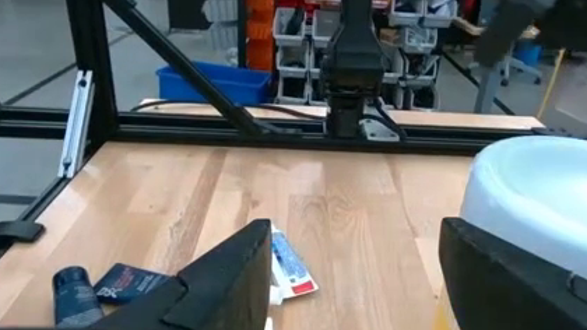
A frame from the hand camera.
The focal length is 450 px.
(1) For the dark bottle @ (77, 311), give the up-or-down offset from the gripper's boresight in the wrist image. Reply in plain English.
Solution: Relative to where the jaws point in the wrist view, the dark bottle @ (77, 311) is 18.4 centimetres down.
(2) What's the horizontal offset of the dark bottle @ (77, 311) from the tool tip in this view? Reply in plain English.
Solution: The left/right displacement of the dark bottle @ (77, 311) relative to the tool tip is 19.7 centimetres to the left.
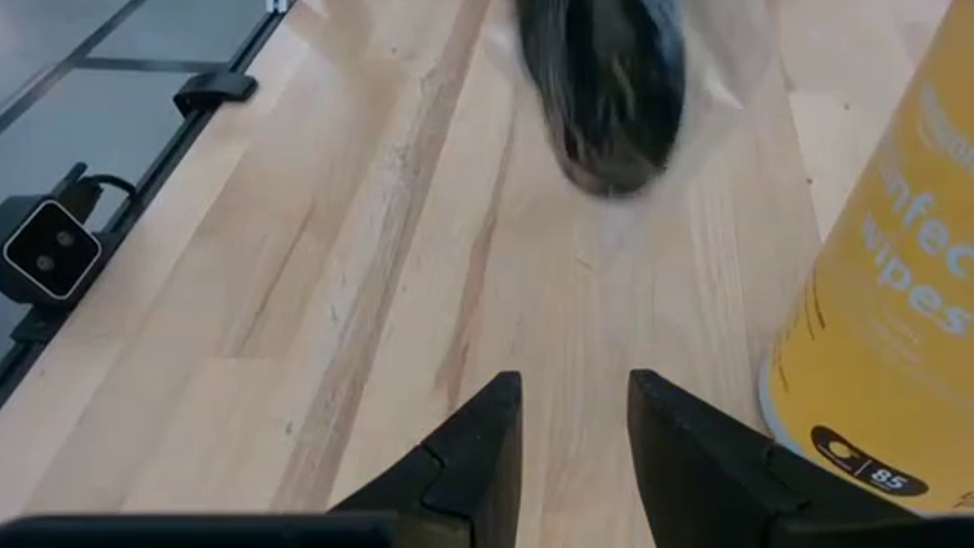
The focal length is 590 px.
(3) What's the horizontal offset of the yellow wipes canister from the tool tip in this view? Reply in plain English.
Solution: The left/right displacement of the yellow wipes canister relative to the tool tip is 11.2 centimetres to the right.
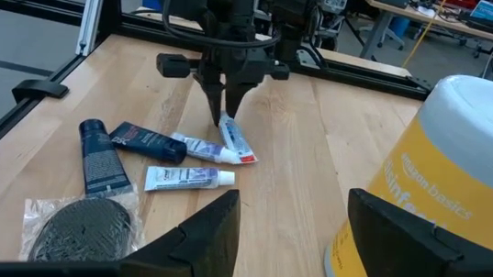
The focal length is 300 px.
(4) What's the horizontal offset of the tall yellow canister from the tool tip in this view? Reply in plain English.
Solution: The left/right displacement of the tall yellow canister relative to the tool tip is 10.6 centimetres to the right.
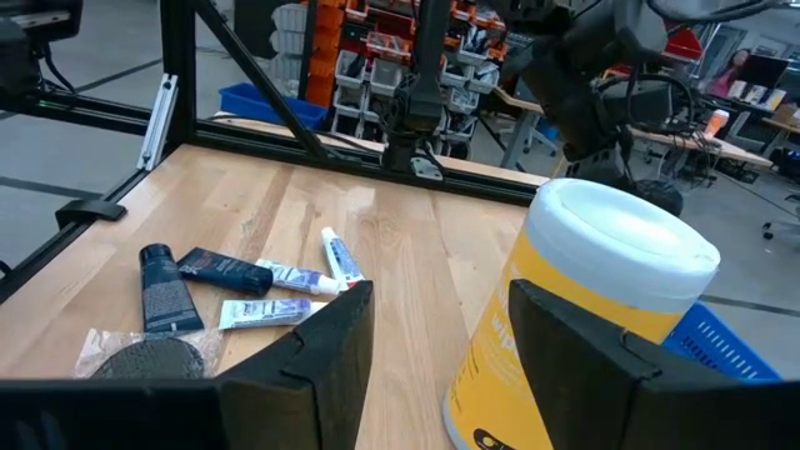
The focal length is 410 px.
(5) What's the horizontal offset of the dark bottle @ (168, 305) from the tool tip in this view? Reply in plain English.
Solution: The left/right displacement of the dark bottle @ (168, 305) relative to the tool tip is 21.8 centimetres to the left.
